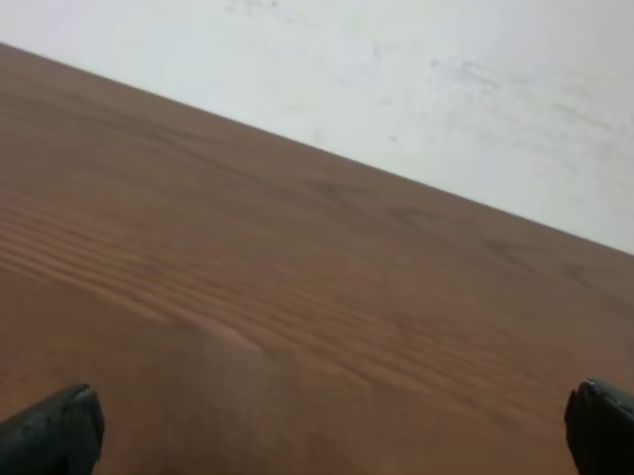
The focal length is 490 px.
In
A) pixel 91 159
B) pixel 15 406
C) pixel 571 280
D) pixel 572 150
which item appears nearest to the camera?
pixel 15 406

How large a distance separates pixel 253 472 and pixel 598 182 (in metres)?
0.521

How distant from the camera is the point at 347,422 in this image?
29.2 cm

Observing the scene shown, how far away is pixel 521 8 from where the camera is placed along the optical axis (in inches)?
19.33

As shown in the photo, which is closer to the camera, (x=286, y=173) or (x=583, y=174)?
(x=286, y=173)

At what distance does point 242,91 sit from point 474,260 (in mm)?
326

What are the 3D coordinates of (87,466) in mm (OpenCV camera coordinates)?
(-43, 43, 94)

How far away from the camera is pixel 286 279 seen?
0.385 meters

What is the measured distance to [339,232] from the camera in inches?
18.21

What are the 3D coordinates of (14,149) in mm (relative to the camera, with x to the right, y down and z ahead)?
(-257, -75, 425)

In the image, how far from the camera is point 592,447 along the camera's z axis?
8.2 cm

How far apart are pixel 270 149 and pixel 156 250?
233mm

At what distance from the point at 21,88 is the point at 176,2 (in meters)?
0.185

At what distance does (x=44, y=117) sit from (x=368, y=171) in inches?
13.57

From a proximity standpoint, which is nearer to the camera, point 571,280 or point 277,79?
point 571,280

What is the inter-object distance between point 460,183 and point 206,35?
0.344 m

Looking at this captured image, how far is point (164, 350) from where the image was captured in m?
0.299

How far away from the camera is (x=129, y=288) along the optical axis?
1.092 ft

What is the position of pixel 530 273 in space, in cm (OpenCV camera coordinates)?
(22.1, 3.7, 49.9)

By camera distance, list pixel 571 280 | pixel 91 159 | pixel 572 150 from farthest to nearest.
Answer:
pixel 572 150 > pixel 571 280 > pixel 91 159

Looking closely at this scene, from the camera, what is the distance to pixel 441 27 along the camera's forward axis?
51.1 centimetres

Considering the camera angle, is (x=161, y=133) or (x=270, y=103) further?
(x=270, y=103)

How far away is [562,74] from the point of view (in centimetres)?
51.6
